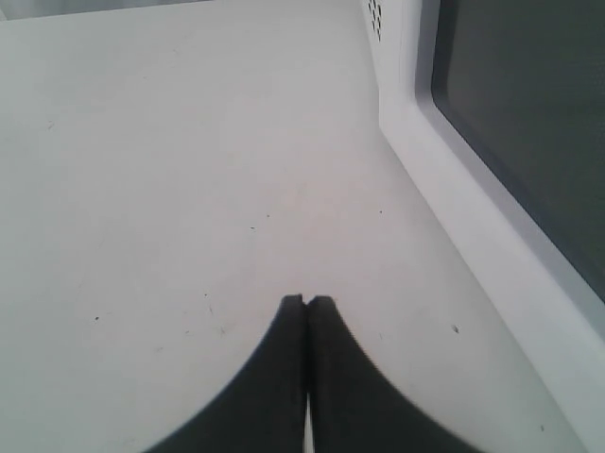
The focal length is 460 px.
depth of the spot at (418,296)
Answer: The spot at (418,296) sits 10.4 in from the camera.
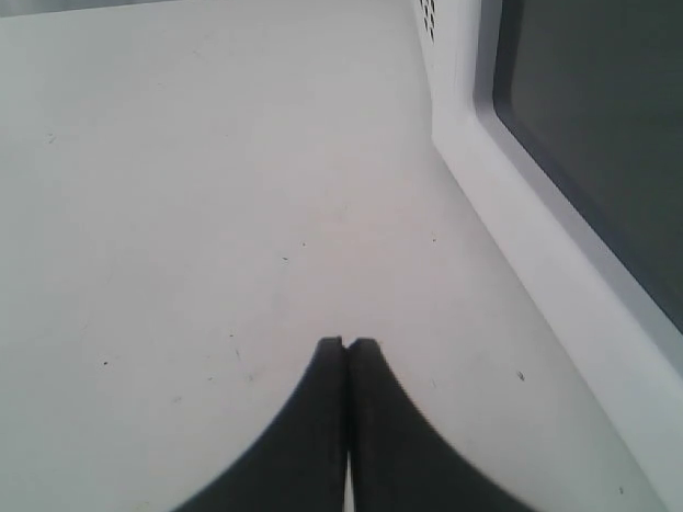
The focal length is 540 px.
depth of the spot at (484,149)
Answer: The spot at (484,149) sits 11.0 in from the camera.
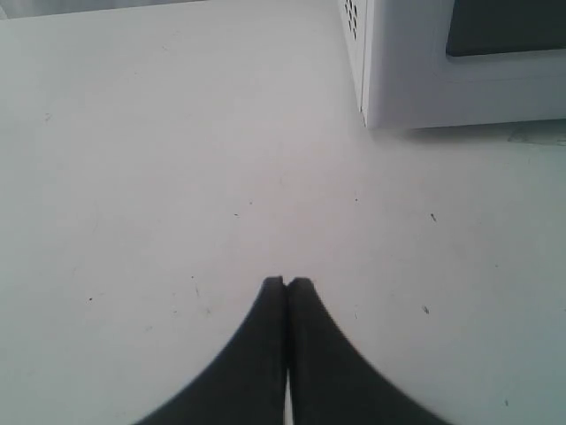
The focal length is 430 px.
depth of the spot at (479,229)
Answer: The spot at (479,229) sits 12.4 in from the camera.
